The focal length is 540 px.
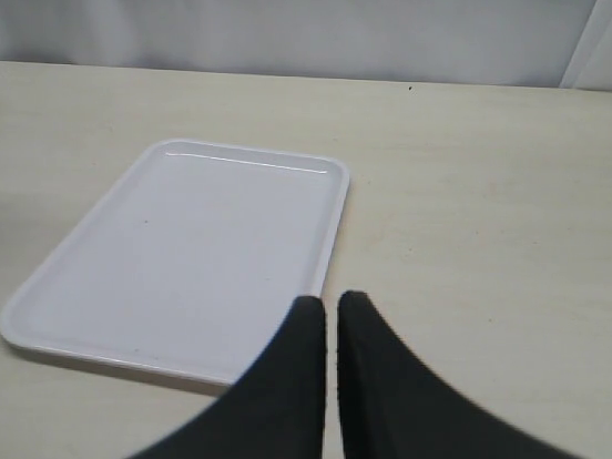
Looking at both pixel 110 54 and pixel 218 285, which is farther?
pixel 110 54

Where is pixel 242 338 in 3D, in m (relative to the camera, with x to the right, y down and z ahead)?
(-0.041, 0.070, 0.354)

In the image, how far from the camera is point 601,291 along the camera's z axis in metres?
0.392

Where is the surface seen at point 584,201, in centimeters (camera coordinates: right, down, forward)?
(24.4, -2.5, 48.0)

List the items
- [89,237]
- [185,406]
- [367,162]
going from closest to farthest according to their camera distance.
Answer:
[185,406] → [89,237] → [367,162]

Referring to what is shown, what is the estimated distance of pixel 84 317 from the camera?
0.364 m

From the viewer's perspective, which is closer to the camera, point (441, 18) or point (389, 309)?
point (389, 309)

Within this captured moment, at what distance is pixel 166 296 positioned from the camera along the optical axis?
381 millimetres

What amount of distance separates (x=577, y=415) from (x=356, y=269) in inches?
6.43

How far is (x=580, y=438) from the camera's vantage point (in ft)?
0.995

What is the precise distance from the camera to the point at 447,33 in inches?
25.12

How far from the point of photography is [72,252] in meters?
0.410

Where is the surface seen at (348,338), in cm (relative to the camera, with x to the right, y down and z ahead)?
(0.7, 1.9, 9.6)

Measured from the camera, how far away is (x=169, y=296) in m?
0.381

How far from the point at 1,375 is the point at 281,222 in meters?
0.218

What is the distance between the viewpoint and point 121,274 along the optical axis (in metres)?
0.397

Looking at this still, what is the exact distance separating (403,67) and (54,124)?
1.332 feet

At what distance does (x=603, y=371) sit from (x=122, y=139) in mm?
458

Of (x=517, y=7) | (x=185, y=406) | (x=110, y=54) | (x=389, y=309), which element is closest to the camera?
(x=185, y=406)

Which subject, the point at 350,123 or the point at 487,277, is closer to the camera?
the point at 487,277

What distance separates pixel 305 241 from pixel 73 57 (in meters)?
0.475

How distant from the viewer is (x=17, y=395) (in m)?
0.319

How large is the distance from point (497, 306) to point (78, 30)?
60.1 centimetres
